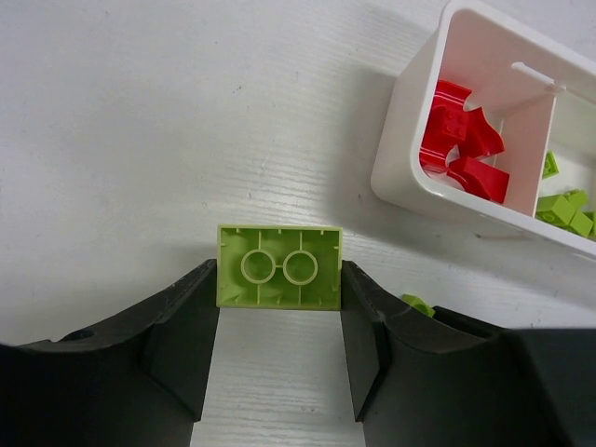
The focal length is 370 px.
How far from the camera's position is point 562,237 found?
0.174 metres

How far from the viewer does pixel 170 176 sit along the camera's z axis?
0.189m

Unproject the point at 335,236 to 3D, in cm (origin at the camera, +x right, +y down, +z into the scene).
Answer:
(1.4, 0.3, 14.1)

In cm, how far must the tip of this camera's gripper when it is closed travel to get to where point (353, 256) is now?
7.3

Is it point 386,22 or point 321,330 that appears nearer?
point 321,330

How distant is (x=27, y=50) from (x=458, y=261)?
0.864ft

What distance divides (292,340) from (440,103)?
159 millimetres

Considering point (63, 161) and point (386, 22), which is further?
point (386, 22)

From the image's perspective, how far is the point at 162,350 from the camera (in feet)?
0.275

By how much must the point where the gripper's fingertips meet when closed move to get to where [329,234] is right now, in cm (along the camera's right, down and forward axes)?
(1.7, -1.4, -0.9)

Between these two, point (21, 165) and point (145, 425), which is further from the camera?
point (21, 165)

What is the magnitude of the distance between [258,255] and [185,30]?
139mm

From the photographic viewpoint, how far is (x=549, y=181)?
249 mm

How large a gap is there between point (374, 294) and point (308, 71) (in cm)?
15.7

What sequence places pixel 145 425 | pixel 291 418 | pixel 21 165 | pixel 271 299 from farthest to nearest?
1. pixel 291 418
2. pixel 21 165
3. pixel 271 299
4. pixel 145 425

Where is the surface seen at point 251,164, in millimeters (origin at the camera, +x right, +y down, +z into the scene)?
(-27, -36, 201)

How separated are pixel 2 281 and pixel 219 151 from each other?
119mm

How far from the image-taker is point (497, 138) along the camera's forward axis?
0.709ft

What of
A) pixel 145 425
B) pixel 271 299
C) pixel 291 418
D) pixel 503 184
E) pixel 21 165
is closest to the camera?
pixel 145 425

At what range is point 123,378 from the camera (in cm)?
6.5

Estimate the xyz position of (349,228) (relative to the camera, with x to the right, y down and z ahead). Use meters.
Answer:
(0.029, 0.000, 0.213)

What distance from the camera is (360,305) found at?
105mm

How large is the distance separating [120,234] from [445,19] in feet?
0.611

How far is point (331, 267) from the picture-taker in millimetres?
141

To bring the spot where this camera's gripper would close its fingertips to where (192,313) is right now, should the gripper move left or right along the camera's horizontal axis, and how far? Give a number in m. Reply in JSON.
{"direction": "left", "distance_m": 0.026}

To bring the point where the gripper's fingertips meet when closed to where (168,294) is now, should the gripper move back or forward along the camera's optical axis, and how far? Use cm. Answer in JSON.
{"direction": "back", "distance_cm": 4.6}

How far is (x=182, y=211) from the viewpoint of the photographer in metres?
0.189
